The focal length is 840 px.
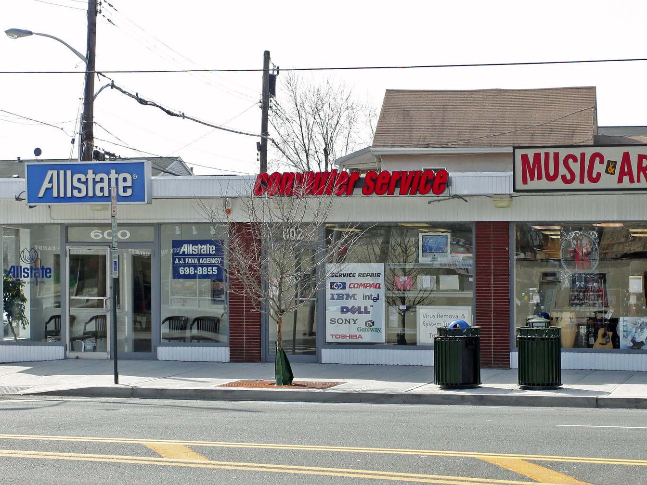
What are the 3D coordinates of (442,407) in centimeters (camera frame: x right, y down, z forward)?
(169, 234, 1186)

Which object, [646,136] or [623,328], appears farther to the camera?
[646,136]

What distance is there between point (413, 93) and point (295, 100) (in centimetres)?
1360

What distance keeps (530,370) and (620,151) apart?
427 cm

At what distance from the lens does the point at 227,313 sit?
674 inches

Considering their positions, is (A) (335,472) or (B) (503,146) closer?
(A) (335,472)

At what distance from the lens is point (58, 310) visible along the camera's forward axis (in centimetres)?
1789

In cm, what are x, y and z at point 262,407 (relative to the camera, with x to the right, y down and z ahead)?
(-86, 231, 1182)

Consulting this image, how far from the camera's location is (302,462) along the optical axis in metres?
7.39

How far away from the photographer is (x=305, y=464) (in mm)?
7305

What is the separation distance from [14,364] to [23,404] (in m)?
6.05

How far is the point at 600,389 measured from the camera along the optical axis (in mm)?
12832

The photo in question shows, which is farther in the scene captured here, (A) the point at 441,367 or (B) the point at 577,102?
(B) the point at 577,102

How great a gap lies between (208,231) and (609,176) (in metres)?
7.86

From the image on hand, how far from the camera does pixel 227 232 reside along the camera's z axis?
1517 centimetres

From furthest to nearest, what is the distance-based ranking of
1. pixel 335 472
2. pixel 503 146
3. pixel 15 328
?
1. pixel 503 146
2. pixel 15 328
3. pixel 335 472

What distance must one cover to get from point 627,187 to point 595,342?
120 inches

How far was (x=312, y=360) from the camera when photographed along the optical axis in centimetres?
1690

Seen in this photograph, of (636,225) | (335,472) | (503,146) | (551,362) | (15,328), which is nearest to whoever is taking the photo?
(335,472)

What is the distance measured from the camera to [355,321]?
16.6m

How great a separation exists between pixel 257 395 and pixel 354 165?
16512 millimetres

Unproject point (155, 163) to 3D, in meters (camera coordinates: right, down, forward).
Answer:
(-7.54, -3.53, 38.08)

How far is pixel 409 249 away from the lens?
53.6 ft
